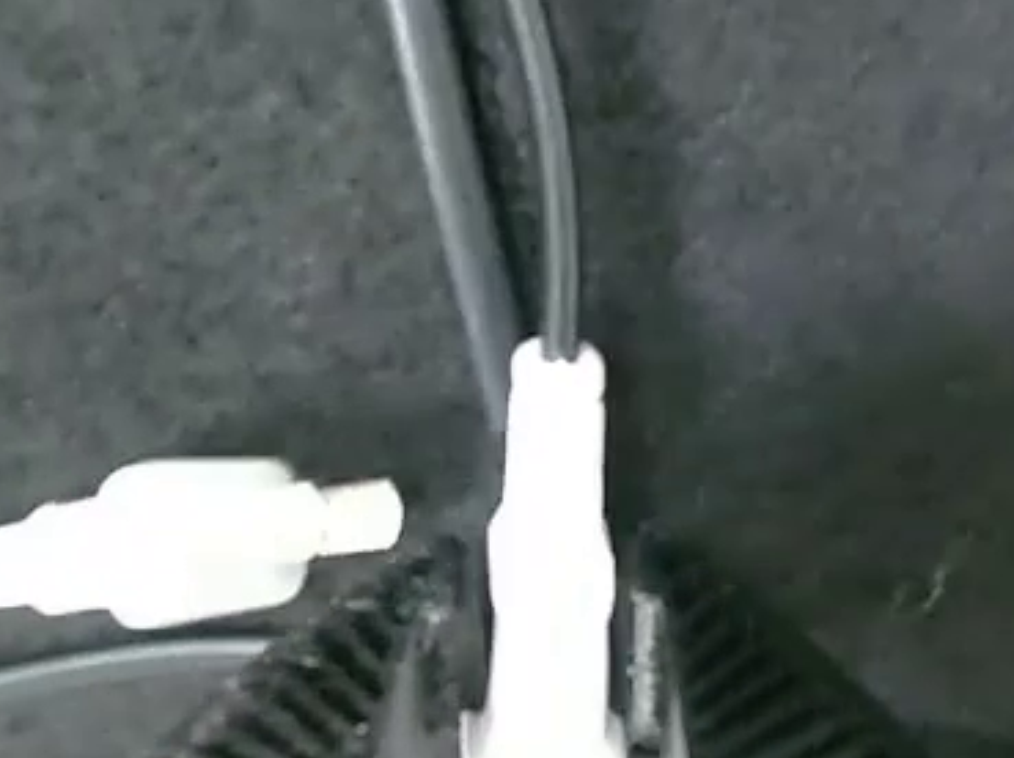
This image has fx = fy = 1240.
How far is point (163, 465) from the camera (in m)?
0.114
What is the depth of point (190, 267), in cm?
11.2
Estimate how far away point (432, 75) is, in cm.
9.8
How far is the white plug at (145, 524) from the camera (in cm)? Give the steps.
Actual size ≈ 1.5 cm
Edge pixels: (136, 466), (162, 623)
Size in pixels = √((162 - 136)² + (623 - 466)²) = 159 px
Depth = focal length × actual size / size in pixels = 1240 × 1.5 / 159 = 11.7 cm
